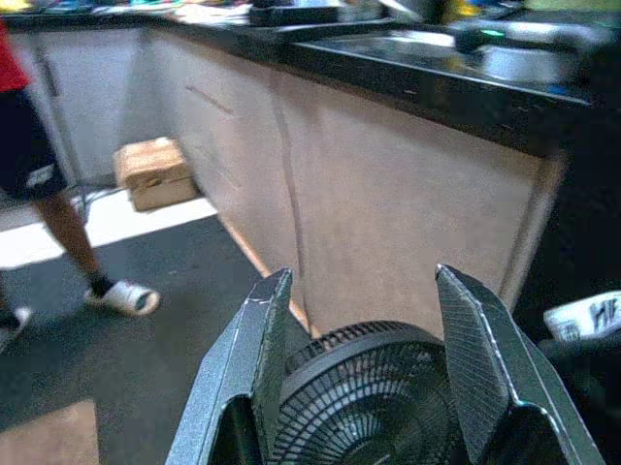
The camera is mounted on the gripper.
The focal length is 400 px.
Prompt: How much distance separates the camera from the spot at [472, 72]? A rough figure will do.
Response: 0.42m

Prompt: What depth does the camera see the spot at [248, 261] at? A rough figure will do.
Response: 1.45m

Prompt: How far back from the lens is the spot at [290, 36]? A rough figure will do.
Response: 0.70m

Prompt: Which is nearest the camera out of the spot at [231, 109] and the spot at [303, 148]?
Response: The spot at [303, 148]

